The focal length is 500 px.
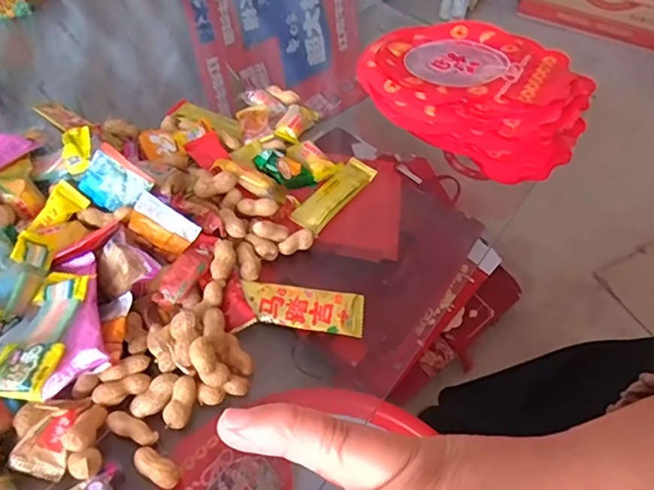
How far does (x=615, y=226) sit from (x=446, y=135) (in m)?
0.86

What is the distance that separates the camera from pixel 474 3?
1.61m

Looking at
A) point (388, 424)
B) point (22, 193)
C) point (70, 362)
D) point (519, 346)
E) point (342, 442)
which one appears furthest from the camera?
point (519, 346)

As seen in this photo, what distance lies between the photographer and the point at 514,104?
0.48 m

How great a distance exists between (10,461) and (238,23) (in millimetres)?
1013

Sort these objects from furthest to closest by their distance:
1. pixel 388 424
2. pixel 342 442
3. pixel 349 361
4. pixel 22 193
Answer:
pixel 349 361, pixel 388 424, pixel 22 193, pixel 342 442

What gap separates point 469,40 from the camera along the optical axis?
23.28 inches

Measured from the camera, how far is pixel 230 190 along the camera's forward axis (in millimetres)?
437

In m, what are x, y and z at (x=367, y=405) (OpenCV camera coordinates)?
(0.046, 0.185, 0.582)

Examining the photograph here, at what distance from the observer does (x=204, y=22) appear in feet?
3.41

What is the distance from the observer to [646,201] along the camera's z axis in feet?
3.93

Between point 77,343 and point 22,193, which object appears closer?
point 77,343

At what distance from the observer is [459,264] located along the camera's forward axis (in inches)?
37.04

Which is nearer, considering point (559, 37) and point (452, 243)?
point (452, 243)

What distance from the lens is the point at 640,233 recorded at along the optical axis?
45.90 inches

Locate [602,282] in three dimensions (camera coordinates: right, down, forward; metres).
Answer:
(0.559, 0.075, 1.023)

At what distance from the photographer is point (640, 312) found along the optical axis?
994 mm

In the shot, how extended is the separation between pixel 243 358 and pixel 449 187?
0.85m

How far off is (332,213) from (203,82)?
788 mm

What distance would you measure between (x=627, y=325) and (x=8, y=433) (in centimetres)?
101.1

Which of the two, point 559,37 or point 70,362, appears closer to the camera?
point 70,362

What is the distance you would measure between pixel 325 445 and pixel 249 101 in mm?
454

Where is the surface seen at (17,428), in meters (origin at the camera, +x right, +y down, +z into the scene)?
(-0.190, 0.113, 0.310)
